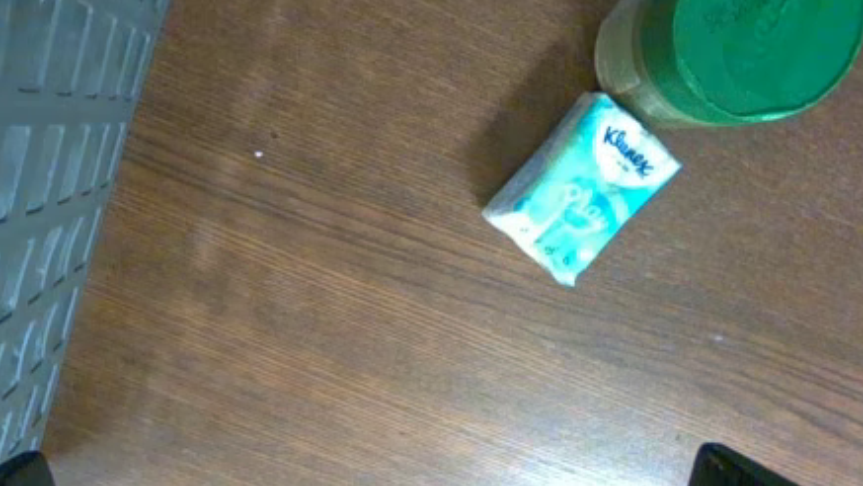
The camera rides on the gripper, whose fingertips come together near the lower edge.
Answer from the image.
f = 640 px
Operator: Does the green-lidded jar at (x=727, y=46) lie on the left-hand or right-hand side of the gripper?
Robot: right
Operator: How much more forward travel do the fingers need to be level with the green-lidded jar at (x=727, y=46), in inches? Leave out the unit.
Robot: 6.1
